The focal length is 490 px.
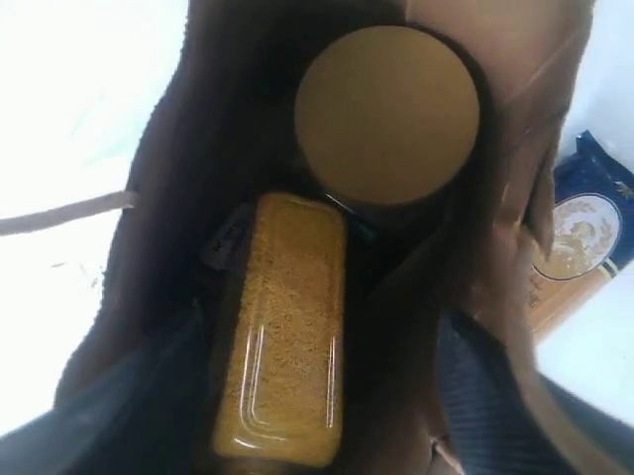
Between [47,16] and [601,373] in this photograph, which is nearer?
[601,373]

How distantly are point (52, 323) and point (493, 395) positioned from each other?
0.42 meters

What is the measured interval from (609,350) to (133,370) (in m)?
0.39

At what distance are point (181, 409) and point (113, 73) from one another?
1.351ft

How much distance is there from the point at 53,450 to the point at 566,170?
393 mm

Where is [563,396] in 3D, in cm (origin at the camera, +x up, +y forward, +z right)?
(-3.0, 8.1, 4.1)

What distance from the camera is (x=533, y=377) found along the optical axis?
0.09 metres

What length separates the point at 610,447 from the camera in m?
0.07

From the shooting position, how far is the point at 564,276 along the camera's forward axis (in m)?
0.36

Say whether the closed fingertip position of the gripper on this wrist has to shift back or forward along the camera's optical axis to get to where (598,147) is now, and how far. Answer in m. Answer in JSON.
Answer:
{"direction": "forward", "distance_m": 0.262}

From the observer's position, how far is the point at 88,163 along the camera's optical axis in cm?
43.2

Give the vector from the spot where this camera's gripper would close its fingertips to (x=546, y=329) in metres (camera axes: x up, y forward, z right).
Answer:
(-0.052, 0.245, 0.169)

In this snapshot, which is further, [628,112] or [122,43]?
[122,43]

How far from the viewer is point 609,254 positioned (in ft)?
1.18

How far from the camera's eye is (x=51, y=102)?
17.49 inches

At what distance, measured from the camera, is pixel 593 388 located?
37.1cm

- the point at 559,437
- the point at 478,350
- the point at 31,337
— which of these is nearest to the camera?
the point at 559,437

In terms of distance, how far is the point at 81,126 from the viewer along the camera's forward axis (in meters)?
0.44

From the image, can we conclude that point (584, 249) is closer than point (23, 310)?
Yes

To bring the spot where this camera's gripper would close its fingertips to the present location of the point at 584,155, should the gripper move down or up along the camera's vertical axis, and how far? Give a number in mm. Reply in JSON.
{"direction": "up", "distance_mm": 78}

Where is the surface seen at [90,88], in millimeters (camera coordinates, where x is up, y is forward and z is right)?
(114, 443, -203)

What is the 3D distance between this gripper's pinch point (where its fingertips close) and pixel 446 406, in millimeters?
31

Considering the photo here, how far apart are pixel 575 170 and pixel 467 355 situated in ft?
1.08

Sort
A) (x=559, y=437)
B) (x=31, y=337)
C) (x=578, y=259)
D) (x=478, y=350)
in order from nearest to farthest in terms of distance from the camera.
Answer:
(x=559, y=437), (x=478, y=350), (x=578, y=259), (x=31, y=337)

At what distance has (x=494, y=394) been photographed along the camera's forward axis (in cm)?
8.6

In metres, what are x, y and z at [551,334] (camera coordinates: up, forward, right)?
(-0.092, 0.379, 0.181)

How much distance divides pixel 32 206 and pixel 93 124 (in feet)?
0.29
